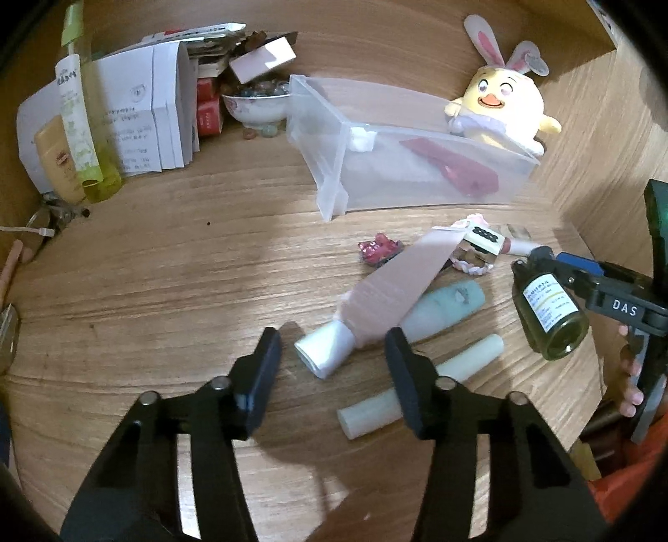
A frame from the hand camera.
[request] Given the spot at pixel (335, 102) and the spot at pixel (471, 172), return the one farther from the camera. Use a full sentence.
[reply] Between the spot at pixel (471, 172) and the spot at pixel (335, 102), the one that lies farther from the camera is the spot at pixel (335, 102).
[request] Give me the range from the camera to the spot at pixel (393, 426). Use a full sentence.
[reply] In camera coordinates, the spot at pixel (393, 426) has a depth of 0.107 metres.
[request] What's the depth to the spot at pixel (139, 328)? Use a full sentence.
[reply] As far as I can tell, the spot at pixel (139, 328) is 0.116 metres from the camera.
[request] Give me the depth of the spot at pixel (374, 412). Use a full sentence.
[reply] The spot at pixel (374, 412) sits 0.100 metres from the camera.
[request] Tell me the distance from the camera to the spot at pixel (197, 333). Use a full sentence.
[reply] The distance from the camera to the spot at pixel (197, 333) is 0.122 metres.
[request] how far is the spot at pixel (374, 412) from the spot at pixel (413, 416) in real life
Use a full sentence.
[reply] From the spot at pixel (413, 416) to the spot at pixel (374, 412) it is 0.036 metres.
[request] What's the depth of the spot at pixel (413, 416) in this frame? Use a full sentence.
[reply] In camera coordinates, the spot at pixel (413, 416) has a depth of 0.068 metres.
